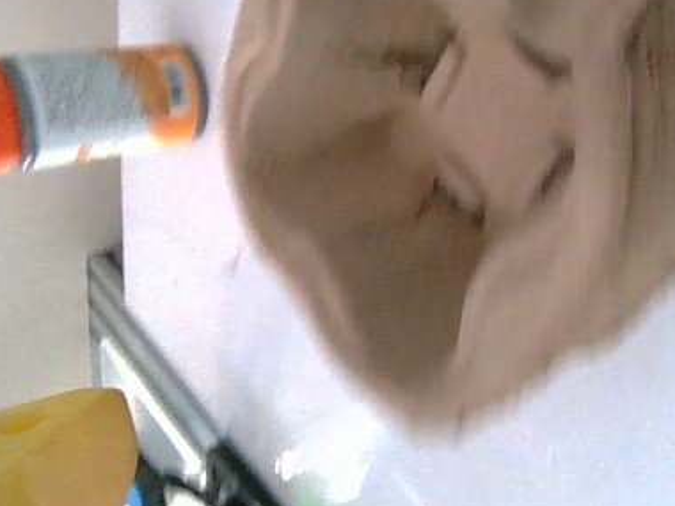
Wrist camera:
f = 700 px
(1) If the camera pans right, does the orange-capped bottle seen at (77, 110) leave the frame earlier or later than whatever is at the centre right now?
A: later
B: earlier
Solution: B
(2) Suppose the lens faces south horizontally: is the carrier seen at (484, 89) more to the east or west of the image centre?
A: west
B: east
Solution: A
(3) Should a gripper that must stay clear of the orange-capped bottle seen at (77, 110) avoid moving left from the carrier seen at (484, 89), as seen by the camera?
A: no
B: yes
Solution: B
